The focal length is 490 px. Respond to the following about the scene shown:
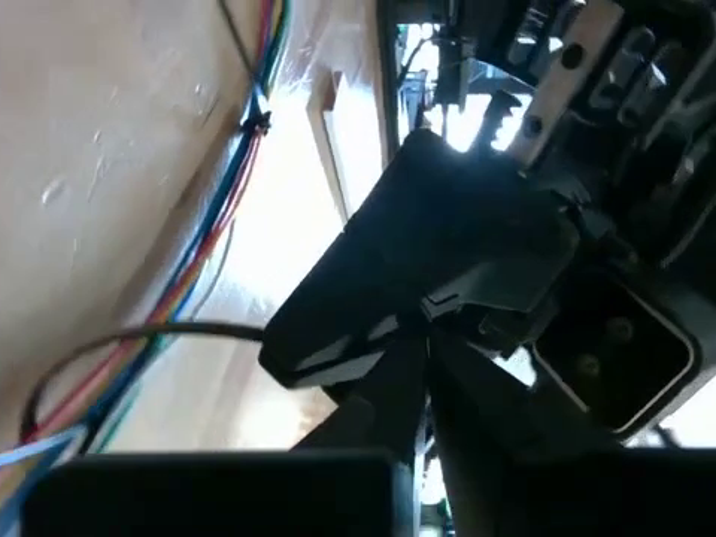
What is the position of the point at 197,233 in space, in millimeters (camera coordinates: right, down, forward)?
(-68, -15, 210)

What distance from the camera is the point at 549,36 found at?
13.9 cm

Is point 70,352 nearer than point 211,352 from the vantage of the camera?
Yes

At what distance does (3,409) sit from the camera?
124 millimetres

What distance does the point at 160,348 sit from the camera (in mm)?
188

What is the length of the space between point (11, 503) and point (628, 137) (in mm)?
194

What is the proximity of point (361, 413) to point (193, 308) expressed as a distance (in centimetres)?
16.2

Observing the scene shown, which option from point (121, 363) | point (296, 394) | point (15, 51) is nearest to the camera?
point (15, 51)

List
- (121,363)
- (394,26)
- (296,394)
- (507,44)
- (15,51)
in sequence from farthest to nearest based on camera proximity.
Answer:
(394,26)
(296,394)
(121,363)
(507,44)
(15,51)

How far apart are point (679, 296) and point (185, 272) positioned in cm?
18.1

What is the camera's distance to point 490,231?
0.133 meters

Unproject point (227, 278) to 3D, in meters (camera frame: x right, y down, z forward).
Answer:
(-0.063, 0.005, 0.242)

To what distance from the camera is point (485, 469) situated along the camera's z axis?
0.066 m

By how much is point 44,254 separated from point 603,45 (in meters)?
0.157

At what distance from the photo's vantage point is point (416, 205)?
13.7 cm

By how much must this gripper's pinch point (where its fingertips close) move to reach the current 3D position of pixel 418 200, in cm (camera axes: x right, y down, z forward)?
(0.1, -3.8, 3.0)

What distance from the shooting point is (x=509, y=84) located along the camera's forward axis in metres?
0.151

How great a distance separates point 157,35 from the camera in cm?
17.4

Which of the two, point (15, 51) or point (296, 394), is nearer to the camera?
point (15, 51)

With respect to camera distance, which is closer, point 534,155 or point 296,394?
point 534,155

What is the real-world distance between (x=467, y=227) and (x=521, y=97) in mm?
48

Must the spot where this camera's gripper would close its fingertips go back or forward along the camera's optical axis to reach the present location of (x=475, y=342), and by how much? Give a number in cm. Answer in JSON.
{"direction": "forward", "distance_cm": 4.6}

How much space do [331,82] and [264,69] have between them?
0.144 metres

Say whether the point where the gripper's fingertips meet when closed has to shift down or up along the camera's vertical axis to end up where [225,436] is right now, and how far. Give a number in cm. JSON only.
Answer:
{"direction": "down", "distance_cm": 6.6}

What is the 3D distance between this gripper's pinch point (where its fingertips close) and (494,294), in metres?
0.037

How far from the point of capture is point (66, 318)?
0.142 meters

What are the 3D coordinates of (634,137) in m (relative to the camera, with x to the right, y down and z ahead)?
(0.078, -0.037, 0.133)
